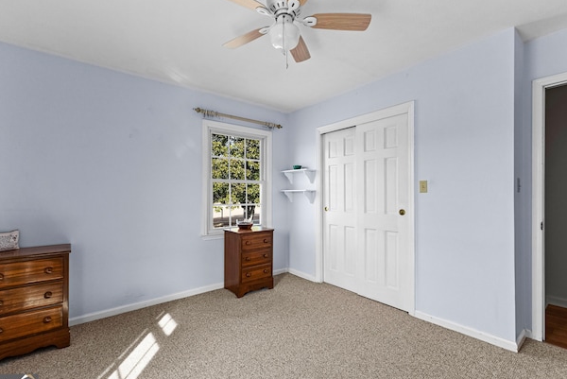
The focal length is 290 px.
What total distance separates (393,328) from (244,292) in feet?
5.77

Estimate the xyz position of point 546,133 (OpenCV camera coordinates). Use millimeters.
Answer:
(3047, -644, 3400)

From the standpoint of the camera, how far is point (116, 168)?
3092mm

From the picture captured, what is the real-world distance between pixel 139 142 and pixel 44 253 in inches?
56.4

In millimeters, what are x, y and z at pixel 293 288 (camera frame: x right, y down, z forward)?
(131, 1327, 3863)

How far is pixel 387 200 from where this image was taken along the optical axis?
334 cm

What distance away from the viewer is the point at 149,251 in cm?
330

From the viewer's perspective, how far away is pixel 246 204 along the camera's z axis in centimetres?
426

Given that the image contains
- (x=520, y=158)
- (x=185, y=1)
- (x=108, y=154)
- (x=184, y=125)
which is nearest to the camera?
(x=185, y=1)

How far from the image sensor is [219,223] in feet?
13.2

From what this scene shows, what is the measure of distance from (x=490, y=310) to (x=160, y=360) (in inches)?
108

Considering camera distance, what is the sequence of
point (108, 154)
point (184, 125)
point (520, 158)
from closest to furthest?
1. point (520, 158)
2. point (108, 154)
3. point (184, 125)

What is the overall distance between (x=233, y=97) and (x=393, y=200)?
8.16ft

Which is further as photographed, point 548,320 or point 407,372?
point 548,320

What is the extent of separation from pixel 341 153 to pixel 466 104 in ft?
5.21

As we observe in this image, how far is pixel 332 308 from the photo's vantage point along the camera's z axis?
3.21 meters

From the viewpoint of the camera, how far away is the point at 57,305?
7.77 ft

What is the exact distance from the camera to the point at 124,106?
3148mm

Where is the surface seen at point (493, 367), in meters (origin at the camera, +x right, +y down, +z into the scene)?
(1.54, 1.31, 2.13)

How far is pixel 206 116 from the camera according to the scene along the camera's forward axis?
377 centimetres

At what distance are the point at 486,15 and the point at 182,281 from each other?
12.9ft

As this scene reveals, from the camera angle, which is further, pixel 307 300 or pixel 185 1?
pixel 307 300
